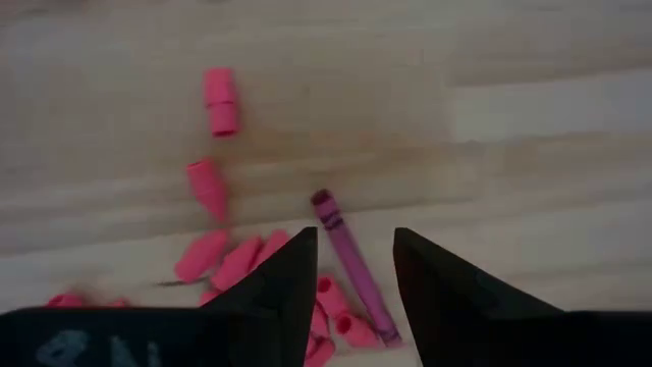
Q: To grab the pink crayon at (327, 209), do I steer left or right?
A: left
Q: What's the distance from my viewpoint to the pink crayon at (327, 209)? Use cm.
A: 13.5 cm
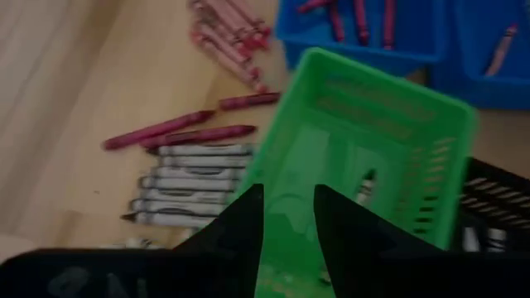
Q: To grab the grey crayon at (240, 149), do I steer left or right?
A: left
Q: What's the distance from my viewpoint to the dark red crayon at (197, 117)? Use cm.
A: 21.7 cm
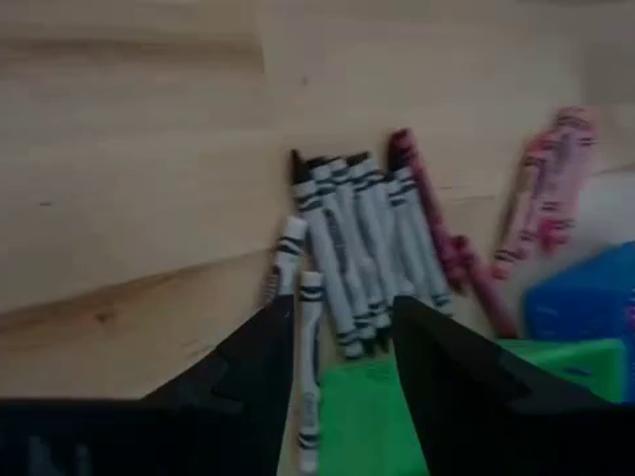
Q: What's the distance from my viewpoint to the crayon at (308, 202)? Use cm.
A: 17.2 cm
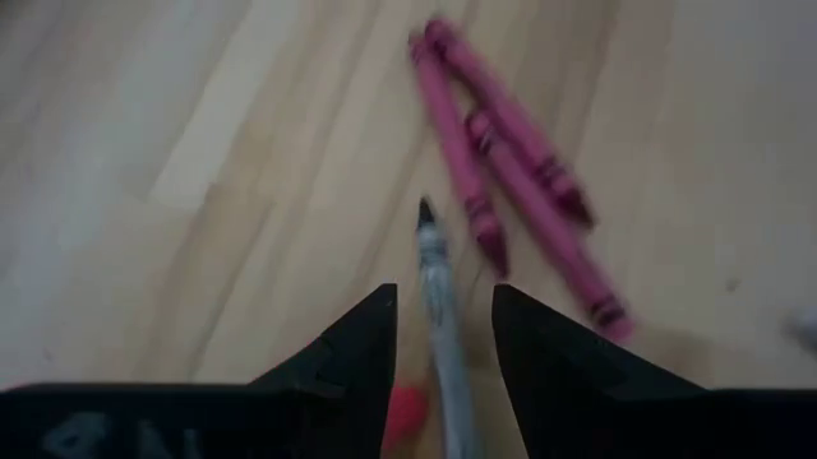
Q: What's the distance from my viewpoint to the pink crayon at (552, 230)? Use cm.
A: 11.7 cm
